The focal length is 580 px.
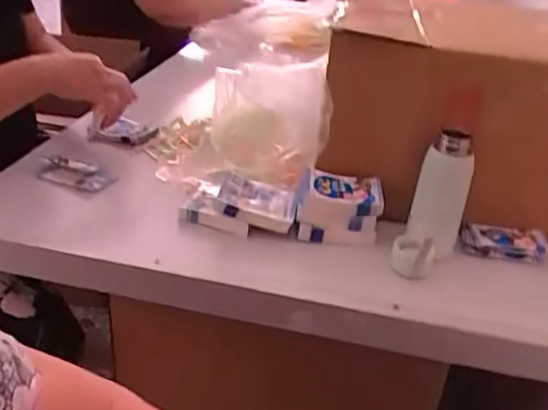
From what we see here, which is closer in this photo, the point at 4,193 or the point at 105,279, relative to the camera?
the point at 105,279

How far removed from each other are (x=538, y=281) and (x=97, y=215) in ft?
2.41

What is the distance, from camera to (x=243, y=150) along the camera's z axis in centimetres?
79.2

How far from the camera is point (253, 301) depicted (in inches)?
26.68

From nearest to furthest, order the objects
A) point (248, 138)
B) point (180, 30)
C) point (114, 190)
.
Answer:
point (248, 138) < point (114, 190) < point (180, 30)

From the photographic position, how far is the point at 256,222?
748 millimetres

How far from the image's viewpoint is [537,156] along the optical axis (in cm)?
73.3

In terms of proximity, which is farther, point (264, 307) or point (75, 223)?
point (75, 223)

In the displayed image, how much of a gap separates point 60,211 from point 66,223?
25 millimetres

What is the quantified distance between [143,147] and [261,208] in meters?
0.30

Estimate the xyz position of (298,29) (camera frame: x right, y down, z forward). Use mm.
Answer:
(58, -419, 1390)

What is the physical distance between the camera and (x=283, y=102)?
73.2 centimetres

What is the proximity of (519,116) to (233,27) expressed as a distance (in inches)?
36.00

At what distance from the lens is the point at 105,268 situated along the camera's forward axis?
0.70 meters

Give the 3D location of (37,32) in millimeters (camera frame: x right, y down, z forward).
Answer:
(-430, -316, 1073)

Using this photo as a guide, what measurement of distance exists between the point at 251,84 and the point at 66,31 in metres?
1.11

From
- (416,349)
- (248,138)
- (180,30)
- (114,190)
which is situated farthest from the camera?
(180,30)

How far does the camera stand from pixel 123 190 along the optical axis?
1.01 metres

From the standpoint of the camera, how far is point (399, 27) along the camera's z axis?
78.9cm

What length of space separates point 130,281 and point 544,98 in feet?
1.74

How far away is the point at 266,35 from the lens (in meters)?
1.44

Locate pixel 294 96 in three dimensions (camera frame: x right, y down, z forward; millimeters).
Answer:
(25, -135, 723)

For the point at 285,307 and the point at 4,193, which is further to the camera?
the point at 4,193
